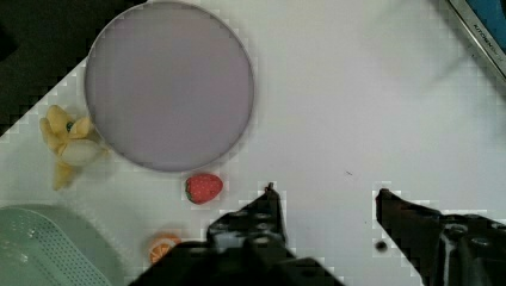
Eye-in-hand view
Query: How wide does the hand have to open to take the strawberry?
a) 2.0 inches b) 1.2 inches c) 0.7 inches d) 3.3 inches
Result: a
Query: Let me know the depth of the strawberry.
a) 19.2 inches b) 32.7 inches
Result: a
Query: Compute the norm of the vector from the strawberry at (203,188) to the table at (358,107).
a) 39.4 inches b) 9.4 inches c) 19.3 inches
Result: b
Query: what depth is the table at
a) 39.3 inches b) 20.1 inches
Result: b
